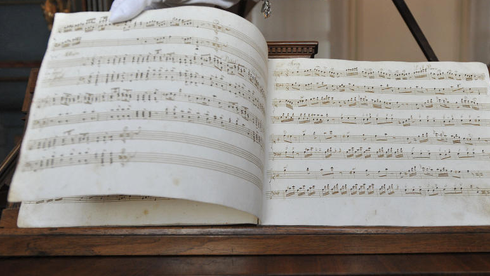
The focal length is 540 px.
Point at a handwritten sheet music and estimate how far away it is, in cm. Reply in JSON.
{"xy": [148, 110], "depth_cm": 64.7}
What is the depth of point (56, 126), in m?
0.648
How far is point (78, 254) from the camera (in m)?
0.660
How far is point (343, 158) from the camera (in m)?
0.739
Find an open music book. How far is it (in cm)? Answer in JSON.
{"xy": [249, 133], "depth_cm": 69.6}
